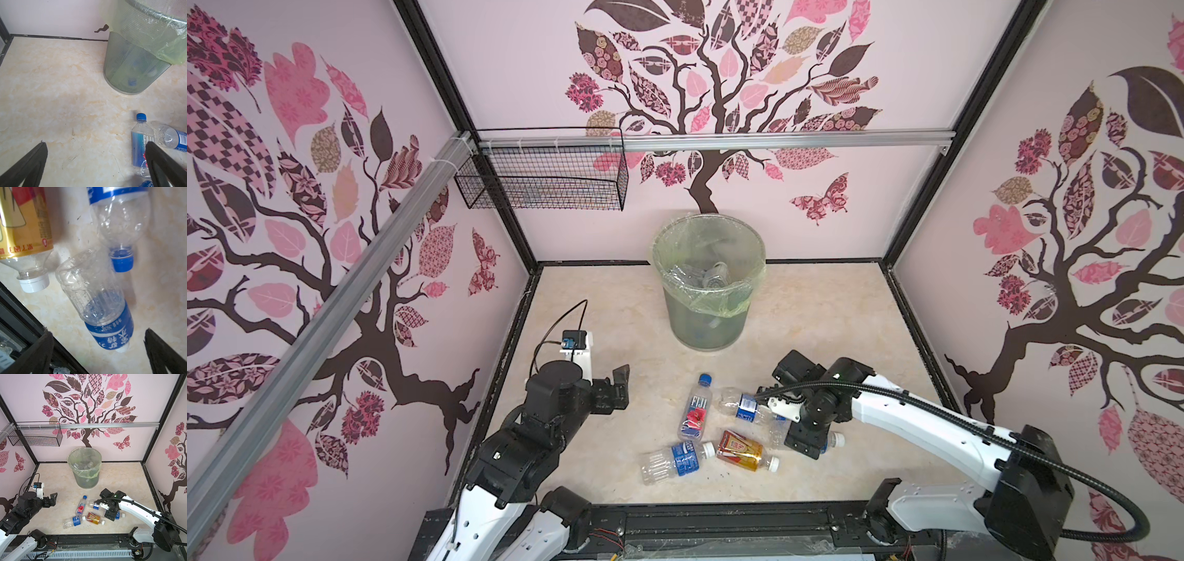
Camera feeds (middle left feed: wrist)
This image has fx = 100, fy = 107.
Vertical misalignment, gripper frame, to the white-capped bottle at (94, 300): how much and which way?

That's 1.6 cm up, gripper frame.

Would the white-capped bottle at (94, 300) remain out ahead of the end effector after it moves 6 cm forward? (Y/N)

N

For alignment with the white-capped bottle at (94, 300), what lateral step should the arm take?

0.3 cm left, roughly.

